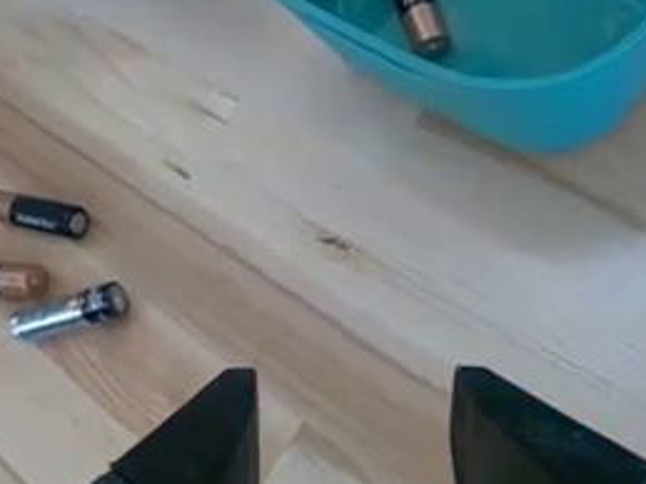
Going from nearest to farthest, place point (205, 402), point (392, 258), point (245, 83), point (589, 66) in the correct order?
point (205, 402), point (589, 66), point (392, 258), point (245, 83)

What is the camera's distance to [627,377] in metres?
0.250

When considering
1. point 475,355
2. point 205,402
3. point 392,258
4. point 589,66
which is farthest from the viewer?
point 392,258

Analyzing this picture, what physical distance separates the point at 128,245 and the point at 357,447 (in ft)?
0.416

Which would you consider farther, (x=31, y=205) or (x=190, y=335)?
(x=31, y=205)

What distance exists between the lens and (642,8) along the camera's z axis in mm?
278

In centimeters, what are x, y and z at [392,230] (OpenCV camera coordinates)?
(2.4, -0.4, 29.1)

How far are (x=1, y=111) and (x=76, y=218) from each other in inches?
3.43

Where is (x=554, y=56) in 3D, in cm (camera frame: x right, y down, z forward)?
(7.8, -6.3, 28.4)

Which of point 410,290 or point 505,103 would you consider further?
point 410,290

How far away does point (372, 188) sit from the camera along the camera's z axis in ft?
0.980

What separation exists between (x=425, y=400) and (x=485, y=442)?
18.2 centimetres

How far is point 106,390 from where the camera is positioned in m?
0.312

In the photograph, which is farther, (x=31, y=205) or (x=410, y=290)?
(x=31, y=205)

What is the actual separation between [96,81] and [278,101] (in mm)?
94

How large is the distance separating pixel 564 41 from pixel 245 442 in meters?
0.234

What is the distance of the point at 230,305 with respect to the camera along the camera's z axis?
305 millimetres

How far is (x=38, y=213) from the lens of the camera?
336 millimetres

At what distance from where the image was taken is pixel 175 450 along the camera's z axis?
0.080 metres

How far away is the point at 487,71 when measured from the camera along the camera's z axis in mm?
292

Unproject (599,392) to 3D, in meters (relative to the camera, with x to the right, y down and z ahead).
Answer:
(0.083, 0.046, 0.251)

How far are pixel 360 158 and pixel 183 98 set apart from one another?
0.284 feet

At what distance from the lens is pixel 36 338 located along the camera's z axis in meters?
0.329
